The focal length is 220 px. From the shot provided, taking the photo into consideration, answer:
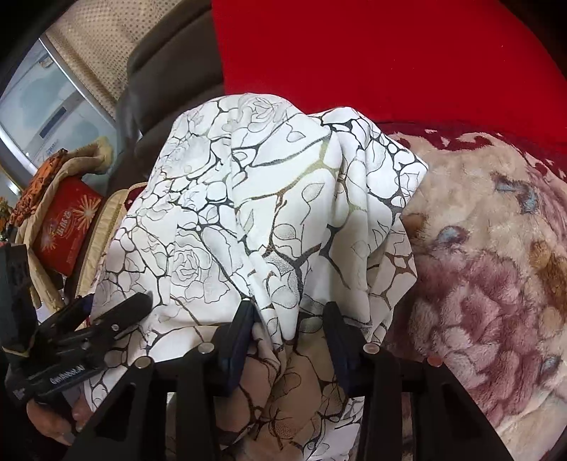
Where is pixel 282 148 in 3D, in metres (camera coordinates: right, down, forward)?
(-0.003, -0.054, 0.109)

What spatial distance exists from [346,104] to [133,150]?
0.662 m

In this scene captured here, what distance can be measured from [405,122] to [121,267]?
358 millimetres

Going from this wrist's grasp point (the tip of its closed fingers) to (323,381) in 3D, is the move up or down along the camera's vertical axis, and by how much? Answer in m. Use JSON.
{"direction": "down", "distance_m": 0.028}

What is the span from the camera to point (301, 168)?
10.4 centimetres

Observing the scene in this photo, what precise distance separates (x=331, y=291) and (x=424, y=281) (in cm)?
8.4

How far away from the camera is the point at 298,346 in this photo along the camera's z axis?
0.333ft

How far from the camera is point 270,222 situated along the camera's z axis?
0.341ft

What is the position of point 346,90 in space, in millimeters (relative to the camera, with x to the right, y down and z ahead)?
(82, -221, 241)

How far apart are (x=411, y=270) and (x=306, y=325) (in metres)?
0.071

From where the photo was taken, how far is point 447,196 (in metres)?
0.158

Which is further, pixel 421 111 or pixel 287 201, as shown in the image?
pixel 421 111

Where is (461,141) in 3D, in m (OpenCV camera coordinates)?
(0.209, -0.128, 0.177)

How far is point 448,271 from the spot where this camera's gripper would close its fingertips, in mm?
121

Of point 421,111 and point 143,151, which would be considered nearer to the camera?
point 421,111

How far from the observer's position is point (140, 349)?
0.106 metres

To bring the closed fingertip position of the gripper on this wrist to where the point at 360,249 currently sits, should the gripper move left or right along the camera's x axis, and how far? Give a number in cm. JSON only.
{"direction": "right", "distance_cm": 3.5}

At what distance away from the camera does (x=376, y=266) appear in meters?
0.114

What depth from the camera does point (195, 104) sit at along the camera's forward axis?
1.174 ft

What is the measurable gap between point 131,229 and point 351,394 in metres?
0.183

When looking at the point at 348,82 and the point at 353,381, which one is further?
the point at 348,82

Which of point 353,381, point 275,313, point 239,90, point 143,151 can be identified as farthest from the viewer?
point 143,151

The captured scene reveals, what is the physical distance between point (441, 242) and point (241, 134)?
0.167 metres

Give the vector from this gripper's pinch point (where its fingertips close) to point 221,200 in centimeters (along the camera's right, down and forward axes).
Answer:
(-4.3, -6.6, 0.3)

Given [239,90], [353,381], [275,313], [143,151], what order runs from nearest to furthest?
[353,381] < [275,313] < [239,90] < [143,151]

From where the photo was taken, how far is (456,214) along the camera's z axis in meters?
0.146

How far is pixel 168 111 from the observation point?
15.45 inches
